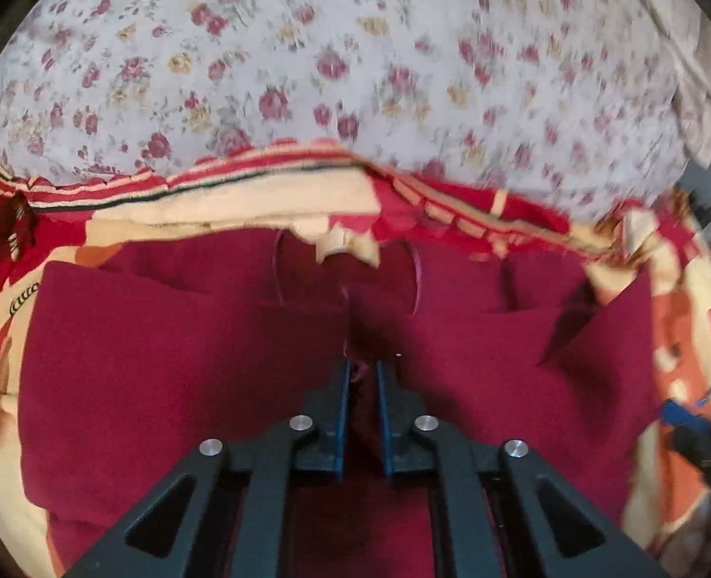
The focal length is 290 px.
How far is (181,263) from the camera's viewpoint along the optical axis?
0.538 ft

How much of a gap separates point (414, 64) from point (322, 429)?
0.28 metres

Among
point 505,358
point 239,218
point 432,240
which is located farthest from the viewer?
point 432,240

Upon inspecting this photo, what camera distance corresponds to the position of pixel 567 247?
29.9 centimetres

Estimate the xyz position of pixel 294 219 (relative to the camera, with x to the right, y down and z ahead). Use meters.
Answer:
(-0.049, -0.055, 0.222)

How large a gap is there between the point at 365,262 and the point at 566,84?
0.37m

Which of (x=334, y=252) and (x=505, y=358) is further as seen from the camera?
(x=334, y=252)

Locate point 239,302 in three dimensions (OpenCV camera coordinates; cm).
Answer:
(-5.8, 0.7, 13.7)

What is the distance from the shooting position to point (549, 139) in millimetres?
256

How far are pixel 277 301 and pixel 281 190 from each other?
106mm

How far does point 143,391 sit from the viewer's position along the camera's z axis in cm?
9.5

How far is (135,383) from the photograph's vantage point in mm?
95

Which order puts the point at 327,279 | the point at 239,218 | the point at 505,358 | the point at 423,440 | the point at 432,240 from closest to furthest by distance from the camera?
the point at 423,440 → the point at 505,358 → the point at 327,279 → the point at 239,218 → the point at 432,240

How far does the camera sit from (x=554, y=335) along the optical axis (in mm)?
150

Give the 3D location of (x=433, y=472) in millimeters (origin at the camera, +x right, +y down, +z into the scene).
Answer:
(20, 49, 64)

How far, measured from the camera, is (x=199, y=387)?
0.343 feet

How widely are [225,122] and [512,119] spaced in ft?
0.93

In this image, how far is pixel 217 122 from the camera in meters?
0.20

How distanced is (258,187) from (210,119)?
7.9 cm

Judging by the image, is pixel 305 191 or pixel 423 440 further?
pixel 305 191

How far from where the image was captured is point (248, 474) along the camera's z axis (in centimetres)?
6.4

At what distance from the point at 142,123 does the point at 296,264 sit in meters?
0.20

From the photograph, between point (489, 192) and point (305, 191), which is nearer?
point (305, 191)
